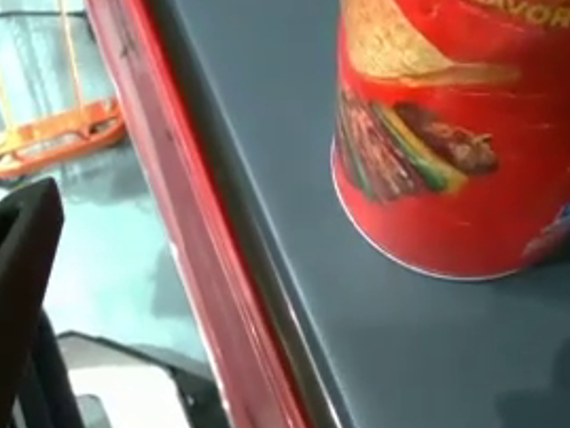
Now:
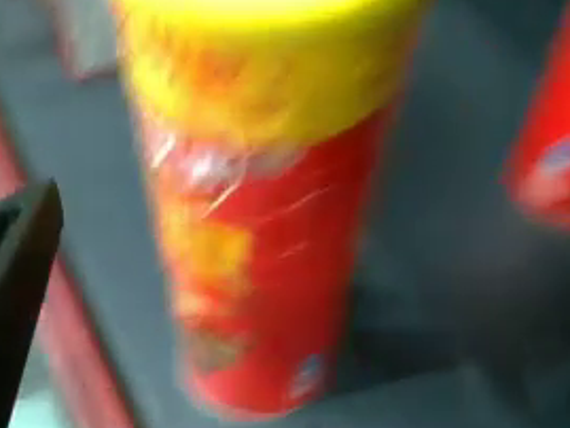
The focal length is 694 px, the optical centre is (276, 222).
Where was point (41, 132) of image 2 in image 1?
out of view
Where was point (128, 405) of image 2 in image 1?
[238, 219]
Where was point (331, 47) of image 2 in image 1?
out of view
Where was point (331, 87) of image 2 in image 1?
out of view
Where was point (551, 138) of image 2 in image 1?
out of view
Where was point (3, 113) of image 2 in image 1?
out of view
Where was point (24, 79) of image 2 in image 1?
out of view
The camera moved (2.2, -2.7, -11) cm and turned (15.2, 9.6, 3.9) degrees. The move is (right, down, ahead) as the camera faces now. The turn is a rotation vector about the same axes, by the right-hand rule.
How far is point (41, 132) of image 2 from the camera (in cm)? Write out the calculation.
Same point in image 1: out of view, so can't triangulate
Depth ~ 38.0 cm
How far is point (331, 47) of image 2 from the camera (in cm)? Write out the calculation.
Same point in image 1: out of view, so can't triangulate
Depth ~ 13.1 cm
